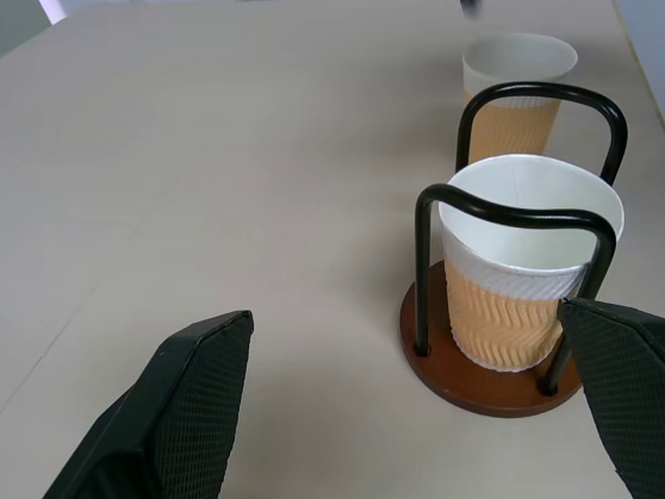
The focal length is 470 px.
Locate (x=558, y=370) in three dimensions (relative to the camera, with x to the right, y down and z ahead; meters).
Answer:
(0.103, 0.056, 0.209)

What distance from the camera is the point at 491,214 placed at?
5.87 inches

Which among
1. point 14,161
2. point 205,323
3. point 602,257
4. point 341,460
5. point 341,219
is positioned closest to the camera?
point 205,323

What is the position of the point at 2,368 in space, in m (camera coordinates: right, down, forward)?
(-0.197, 0.071, 0.282)

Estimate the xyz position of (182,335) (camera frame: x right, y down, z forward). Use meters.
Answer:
(-0.026, 0.015, 0.084)

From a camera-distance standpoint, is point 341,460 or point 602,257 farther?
point 341,460

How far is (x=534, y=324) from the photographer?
19.5 centimetres

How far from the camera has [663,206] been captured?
30.7 centimetres

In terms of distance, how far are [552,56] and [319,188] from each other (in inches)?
7.21

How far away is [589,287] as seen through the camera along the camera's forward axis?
6.80 inches

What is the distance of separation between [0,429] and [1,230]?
177mm

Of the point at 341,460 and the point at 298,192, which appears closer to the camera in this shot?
the point at 341,460

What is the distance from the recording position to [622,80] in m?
0.420

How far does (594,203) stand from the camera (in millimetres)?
193

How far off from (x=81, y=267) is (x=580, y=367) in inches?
12.92

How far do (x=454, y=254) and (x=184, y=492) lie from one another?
14.6cm

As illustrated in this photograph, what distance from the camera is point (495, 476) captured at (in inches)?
8.14

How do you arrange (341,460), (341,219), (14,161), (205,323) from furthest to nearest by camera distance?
(14,161) → (341,219) → (341,460) → (205,323)

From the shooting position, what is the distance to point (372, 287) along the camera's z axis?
286 millimetres

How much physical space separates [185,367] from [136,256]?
0.285m

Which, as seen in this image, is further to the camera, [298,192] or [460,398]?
[298,192]

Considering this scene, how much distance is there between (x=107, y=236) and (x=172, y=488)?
32.3cm

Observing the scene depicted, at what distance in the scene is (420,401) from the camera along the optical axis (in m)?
0.235
